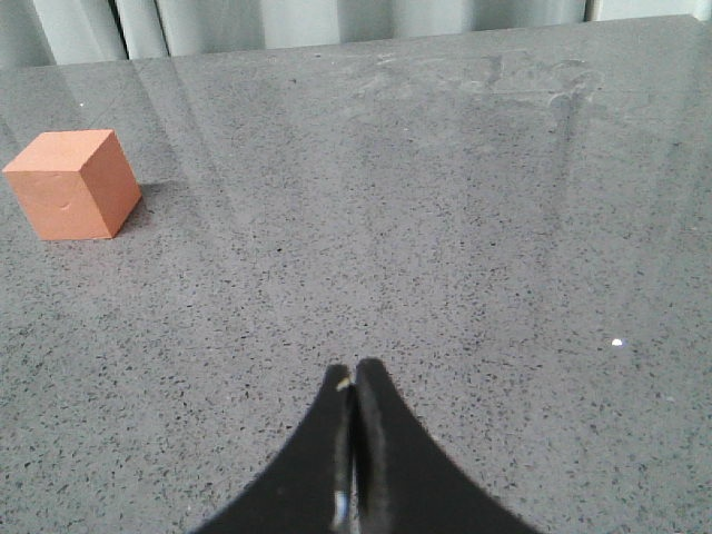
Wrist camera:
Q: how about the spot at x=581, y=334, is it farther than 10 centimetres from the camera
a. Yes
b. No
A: a.
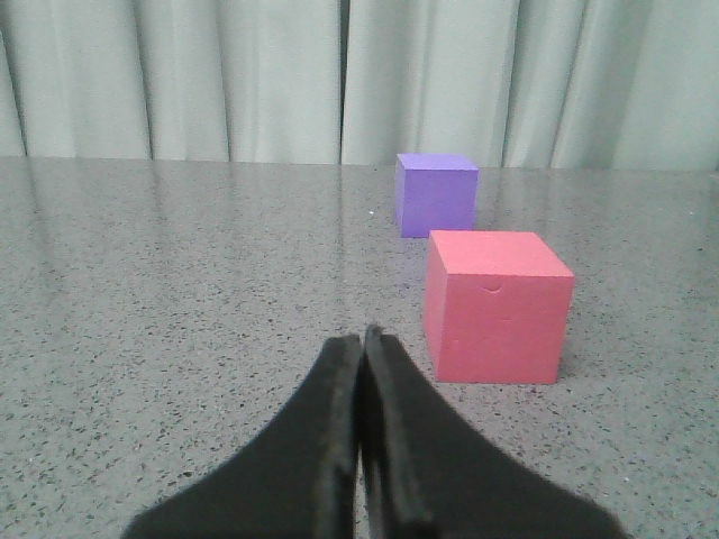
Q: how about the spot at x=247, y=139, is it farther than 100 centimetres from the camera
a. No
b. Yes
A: a.
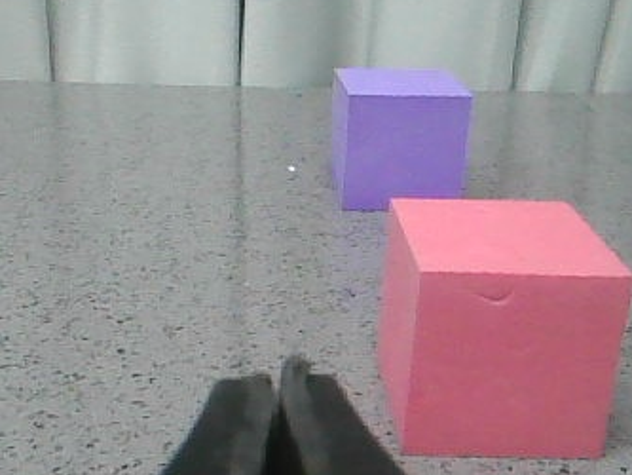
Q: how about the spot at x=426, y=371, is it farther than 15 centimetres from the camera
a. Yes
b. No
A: a.
